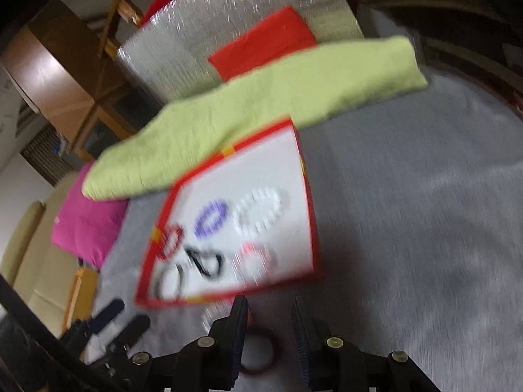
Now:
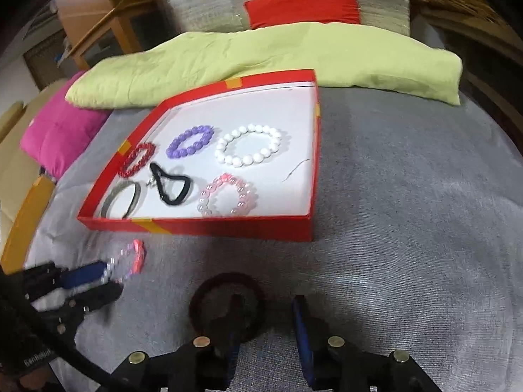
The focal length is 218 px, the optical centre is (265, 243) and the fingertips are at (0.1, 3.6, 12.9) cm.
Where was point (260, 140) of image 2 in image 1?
[266, 205]
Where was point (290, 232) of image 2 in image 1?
[306, 284]
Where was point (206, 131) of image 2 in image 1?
[220, 204]
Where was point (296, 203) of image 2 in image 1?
[306, 256]
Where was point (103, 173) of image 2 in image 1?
[146, 261]
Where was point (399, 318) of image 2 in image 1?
[407, 325]
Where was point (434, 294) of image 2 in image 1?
[436, 293]
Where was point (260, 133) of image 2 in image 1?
[264, 198]
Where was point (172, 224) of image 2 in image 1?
[218, 297]
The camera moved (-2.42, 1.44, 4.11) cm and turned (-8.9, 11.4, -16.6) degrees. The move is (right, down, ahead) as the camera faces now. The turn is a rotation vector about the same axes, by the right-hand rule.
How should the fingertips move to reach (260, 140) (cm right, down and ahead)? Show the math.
Same point in image 1: (266, 205)
Lens distortion: too large to triangulate
Depth by eye ≈ 20.2 cm
Right of the camera ≈ -0.5 cm
Down from the camera ≈ -10.4 cm
From the fingertips = (right, down, depth) - fingertips = (-0.5, -10.4, 20.2) - (0.1, 3.6, 12.9) = (-0.6, -14.0, 7.3) cm
Would closing now pinch that exact spot? no
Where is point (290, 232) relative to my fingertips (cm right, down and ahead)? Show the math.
Same point in image 1: (306, 284)
Lens distortion: small
Corrected for the turn = (306, 284) rotated by (8.9, -11.4, 16.6) degrees = (254, 253)
Parallax in x = 254 - 290 = -36 px
Pixels from centre = 254 - 265 = -11 px
Depth = (focal length · move right - pixels from centre · move ahead) / parallax = (218 · (-2.42) - (-11) · 4.11) / (-36) = (-527.56 - (-45.21)) / (-36) = -482.35 / (-36) = 13.4 cm
Right of the camera = (x - centre x) · depth / focal length = (290 - 265) · 13.4 / 218 = 1.5 cm
Down from the camera = (y - centre y) · depth / focal length = (232 - 243) · 13.4 / 218 = -0.7 cm
From the fingertips = (right, down, depth) - fingertips = (1.5, -0.7, 13.4) - (0.1, 3.6, 12.9) = (1.4, -4.3, 0.5) cm
Would closing now pinch that exact spot? no
